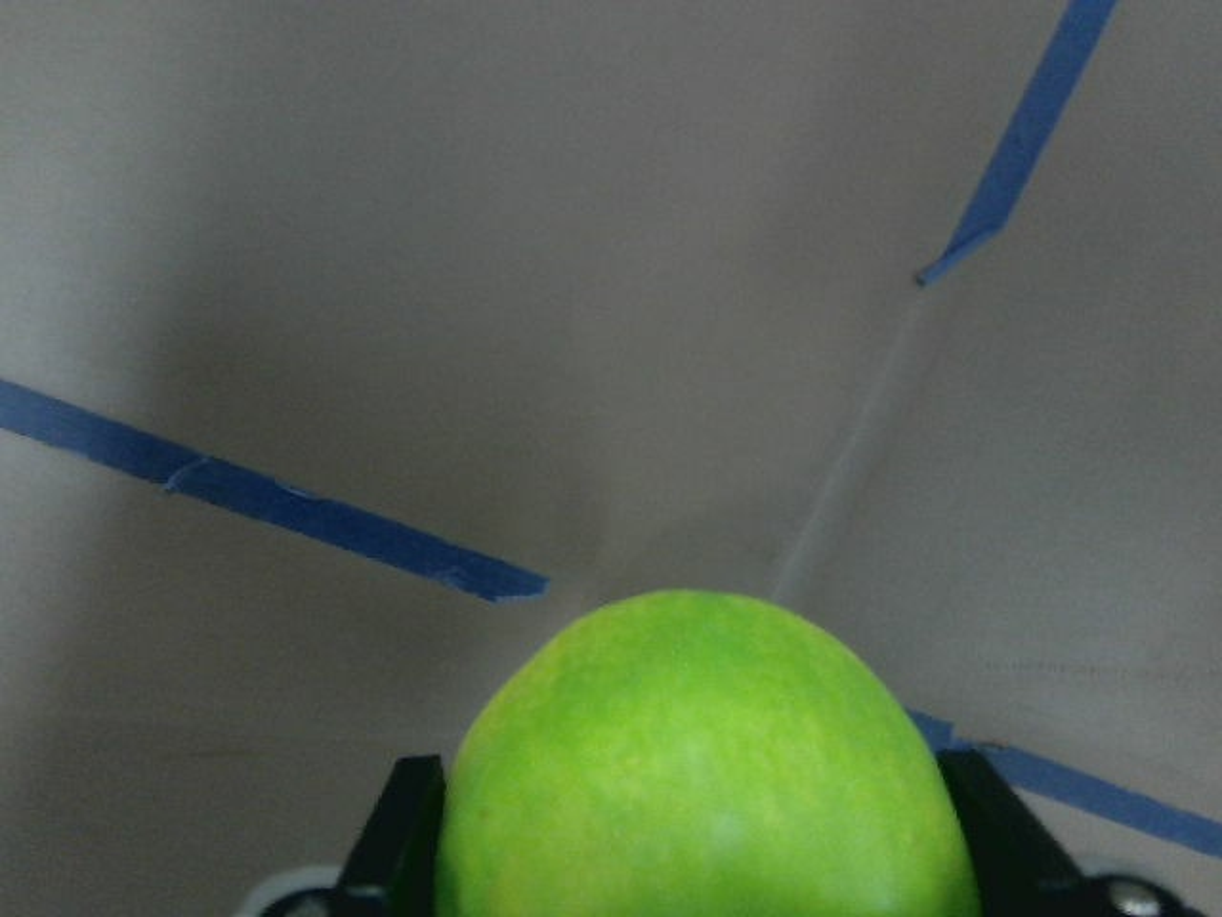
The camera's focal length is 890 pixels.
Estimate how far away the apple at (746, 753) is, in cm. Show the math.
Real span: about 7.8 cm
Edges: (459, 753), (930, 753)
Span in pixels = 930 - 459 = 471 px
Depth = focal length * real span / span in pixels = 890 * 7.8 / 471 = 14.7 cm
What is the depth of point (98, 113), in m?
0.152
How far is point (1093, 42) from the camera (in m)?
0.165
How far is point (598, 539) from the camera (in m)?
0.178
